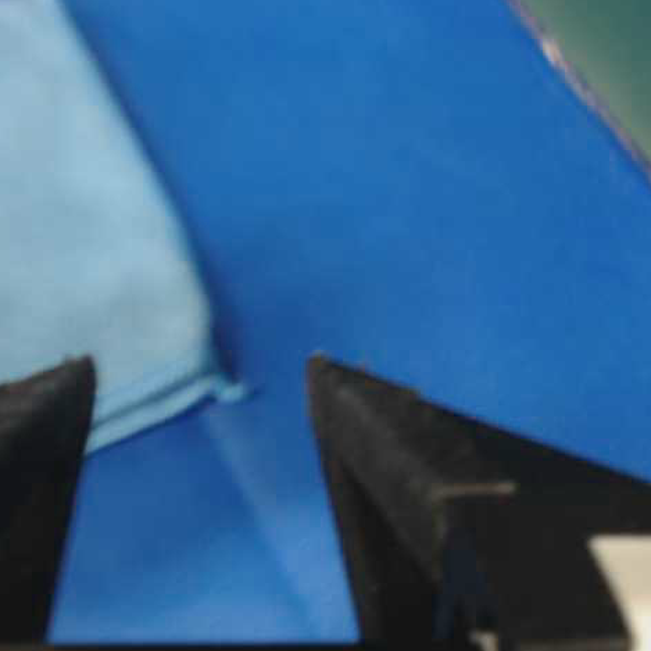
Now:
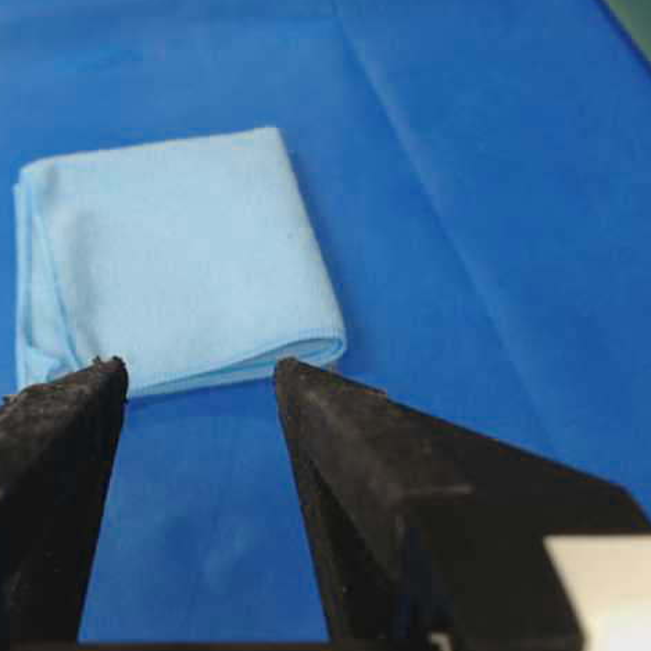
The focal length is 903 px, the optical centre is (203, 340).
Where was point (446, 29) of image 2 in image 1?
out of view
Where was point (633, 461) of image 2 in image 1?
hidden
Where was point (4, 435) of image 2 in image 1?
on the gripper
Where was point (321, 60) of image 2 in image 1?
out of view
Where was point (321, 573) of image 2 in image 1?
on the gripper
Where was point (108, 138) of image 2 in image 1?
out of view
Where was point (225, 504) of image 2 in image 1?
out of view
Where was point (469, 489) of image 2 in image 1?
on the gripper
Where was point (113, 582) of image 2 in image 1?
out of view
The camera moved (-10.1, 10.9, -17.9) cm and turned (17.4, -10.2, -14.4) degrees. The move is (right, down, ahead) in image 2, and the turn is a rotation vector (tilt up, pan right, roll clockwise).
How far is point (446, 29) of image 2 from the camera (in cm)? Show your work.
In image 1: out of view, so can't triangulate
Depth by eye ~ 56.6 cm
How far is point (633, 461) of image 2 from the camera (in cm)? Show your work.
In image 1: hidden, so can't triangulate
Depth by eye ~ 38.4 cm
